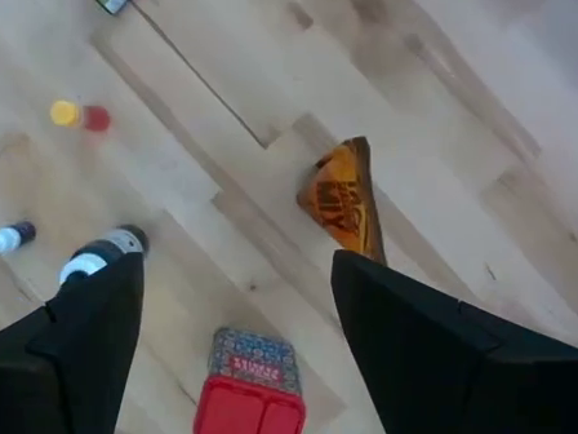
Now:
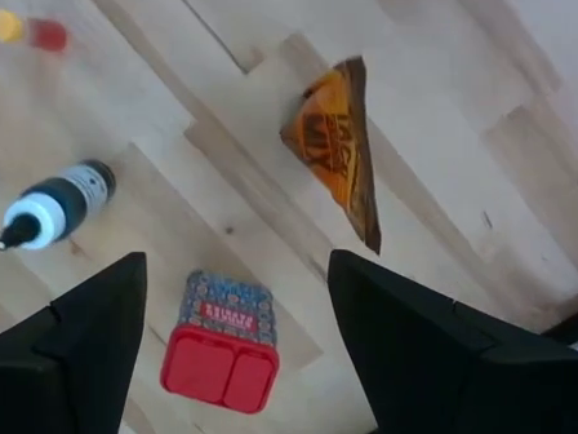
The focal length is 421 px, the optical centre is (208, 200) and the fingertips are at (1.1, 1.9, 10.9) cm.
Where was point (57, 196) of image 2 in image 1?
[105, 256]
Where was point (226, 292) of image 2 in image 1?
[252, 347]
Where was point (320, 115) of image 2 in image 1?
[332, 183]
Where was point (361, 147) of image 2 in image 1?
[369, 210]
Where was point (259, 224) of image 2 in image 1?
[280, 281]
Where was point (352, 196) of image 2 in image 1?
[366, 252]
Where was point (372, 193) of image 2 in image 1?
[381, 248]
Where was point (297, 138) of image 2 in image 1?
[312, 203]
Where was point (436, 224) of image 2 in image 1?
[445, 279]
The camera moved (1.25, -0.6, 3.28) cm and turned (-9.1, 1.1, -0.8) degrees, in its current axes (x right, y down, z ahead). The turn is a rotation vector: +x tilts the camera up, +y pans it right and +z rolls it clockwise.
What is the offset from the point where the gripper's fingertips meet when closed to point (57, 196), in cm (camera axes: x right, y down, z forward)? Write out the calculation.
Match in image 1: (105, 256)
Lens distortion: small
With the camera's turn undone = (105, 256) rotated by (9.1, -1.1, 0.8) degrees = (97, 187)
Disparity in x = 97 - 57 = 40 px
Pixels from centre = 97 - 208 = -111 px
Depth = (focal length × move right - pixels from centre × move ahead) / disparity = (421 × 1.25 - (-111) × 3.28) / 40 = (526.25 - (-364.08)) / 40 = 890.33 / 40 = 22.3 cm
Right of the camera = (x - centre x) × depth / focal length = (57 - 208) × 22.3 / 421 = -8.0 cm
Down from the camera = (y - centre y) × depth / focal length = (196 - 200) × 22.3 / 421 = -0.2 cm
From the fingertips = (right, down, depth) - fingertips = (-8.0, -0.2, 22.3) - (1.1, 1.9, 10.9) = (-9.1, -2.1, 11.4) cm
If I closed now, would that point be between the fingertips? no
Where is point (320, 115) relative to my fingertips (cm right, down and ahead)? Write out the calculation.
Match in image 1: (332, 183)
Lens distortion: small
With the camera's turn undone = (332, 183) rotated by (9.1, -1.1, 0.8) degrees = (326, 117)
Disparity in x = 326 - 320 = 6 px, too small to triangulate
Depth ≈ 22.2 cm
Right of the camera = (x - centre x) × depth / focal length = (320 - 208) × 22.2 / 421 = 5.9 cm
Down from the camera = (y - centre y) × depth / focal length = (115 - 200) × 22.2 / 421 = -4.5 cm
From the fingertips = (right, down, depth) - fingertips = (5.9, -4.5, 22.2) - (1.1, 1.9, 10.9) = (4.8, -6.4, 11.3) cm
If I closed now, would that point be between the fingertips? no
